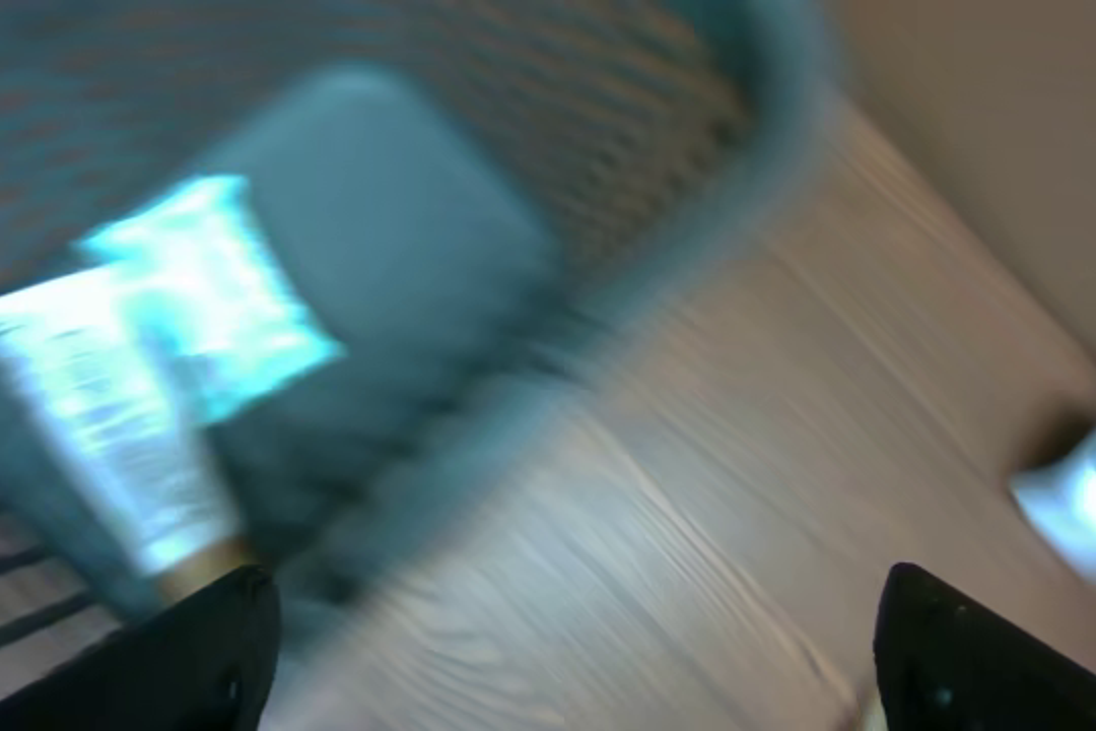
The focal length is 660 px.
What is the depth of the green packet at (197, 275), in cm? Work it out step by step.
True span ≈ 14.1 cm
Opposite edges: (156, 204), (267, 393)
Span in pixels = sqrt((267 - 156)^2 + (393 - 204)^2) = 219 px
Distance = focal length * true span / span in pixels = 660 * 14.1 / 219 = 42.5 cm
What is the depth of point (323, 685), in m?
0.420
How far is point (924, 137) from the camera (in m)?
0.585
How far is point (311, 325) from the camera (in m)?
0.425
